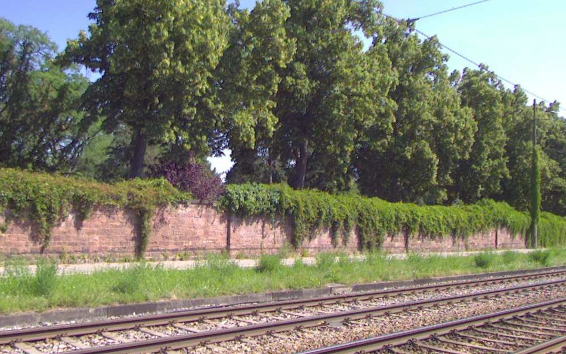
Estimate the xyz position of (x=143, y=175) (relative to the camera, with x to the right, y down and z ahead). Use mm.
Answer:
(-5426, -98, 20981)

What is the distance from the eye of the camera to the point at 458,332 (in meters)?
8.77

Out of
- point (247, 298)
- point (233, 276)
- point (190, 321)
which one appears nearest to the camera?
point (190, 321)

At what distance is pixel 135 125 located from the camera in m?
20.1

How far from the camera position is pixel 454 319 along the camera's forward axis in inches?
348

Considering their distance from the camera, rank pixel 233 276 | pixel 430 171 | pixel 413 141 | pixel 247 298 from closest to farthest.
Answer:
pixel 247 298 → pixel 233 276 → pixel 430 171 → pixel 413 141

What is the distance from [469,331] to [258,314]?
3362mm

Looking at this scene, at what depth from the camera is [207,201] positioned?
2016 centimetres

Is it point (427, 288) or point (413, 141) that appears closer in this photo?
point (427, 288)

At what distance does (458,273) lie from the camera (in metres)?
17.9

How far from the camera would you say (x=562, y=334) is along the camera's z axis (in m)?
9.11

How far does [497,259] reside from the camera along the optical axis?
24593 millimetres

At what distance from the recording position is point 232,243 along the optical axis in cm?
2119

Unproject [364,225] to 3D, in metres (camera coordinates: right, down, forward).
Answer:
(3.99, 2.41, 28.52)

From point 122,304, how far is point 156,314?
832mm

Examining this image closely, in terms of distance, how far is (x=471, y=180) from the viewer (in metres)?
50.4

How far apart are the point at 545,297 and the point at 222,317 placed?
856 centimetres

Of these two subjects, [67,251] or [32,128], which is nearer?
[67,251]

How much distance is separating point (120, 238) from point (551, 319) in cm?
1188

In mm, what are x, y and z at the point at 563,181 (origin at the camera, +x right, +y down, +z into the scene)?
(26162, 668, 57526)

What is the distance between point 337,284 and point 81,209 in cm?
802

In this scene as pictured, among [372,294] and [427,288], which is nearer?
[372,294]

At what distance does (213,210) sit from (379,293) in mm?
8892
